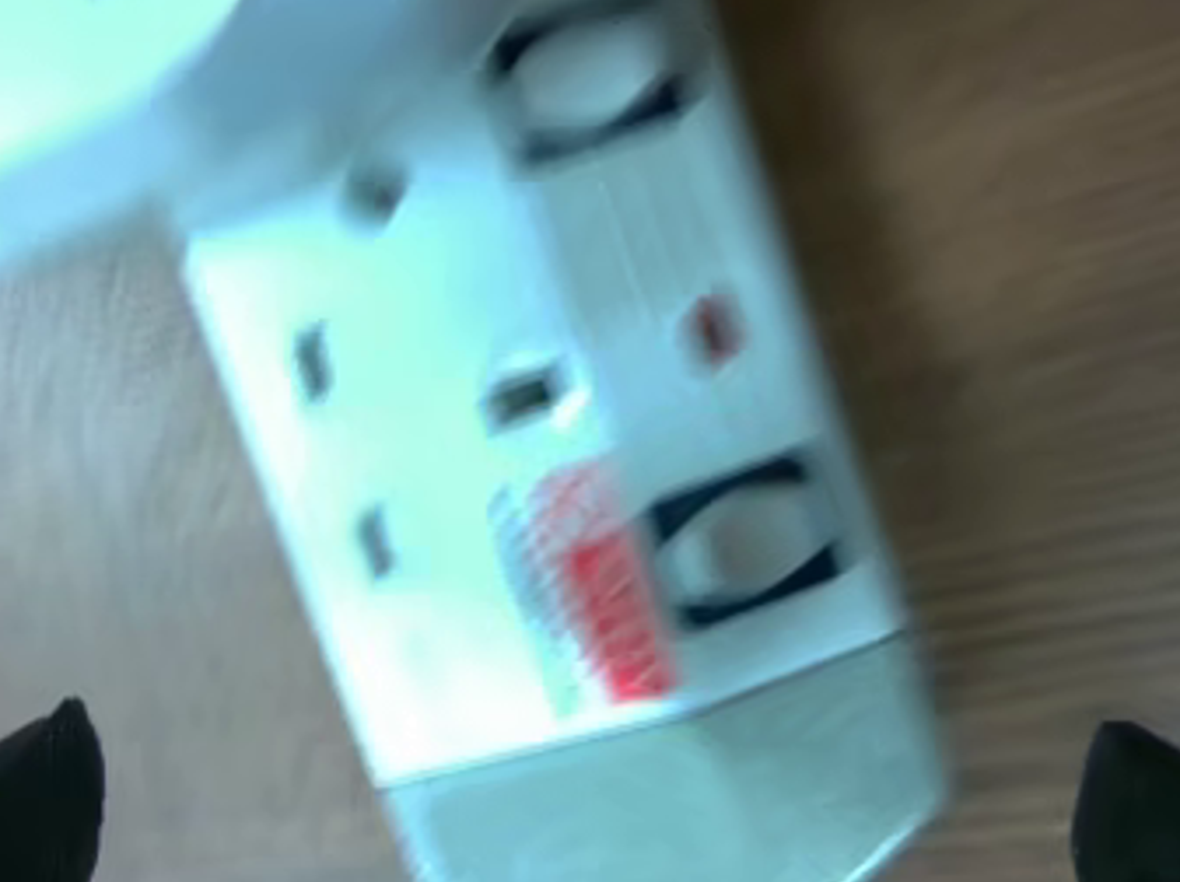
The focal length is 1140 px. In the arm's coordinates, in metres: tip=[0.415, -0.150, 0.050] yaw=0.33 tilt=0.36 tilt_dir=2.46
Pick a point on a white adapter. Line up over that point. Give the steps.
White adapter: pixel (285, 8)
Spot straight below the gripper: (647, 630)
Offset right in the picture ≈ -0.027 m
Offset up in the picture ≈ 0.064 m
Picture right, in the arm's axes = (cos(yaw), sin(yaw)) = (cos(0.33), sin(0.33)) = (0.946, 0.324)
Picture up, in the arm's axes = (-sin(yaw), cos(yaw)) = (-0.324, 0.946)
Move = offset right × picture right + offset up × picture up = -0.027 × (0.946, 0.324) + 0.064 × (-0.324, 0.946) = (-0.046, 0.052) m
Goal = tip + move = (0.415, -0.150) + (-0.046, 0.052) = (0.369, -0.098) m
Length of the move = √((-0.046)² + 0.052²) = 0.069 m
Lined up already (within 0.02 m)? 0.069 ≥ 0.02, so no
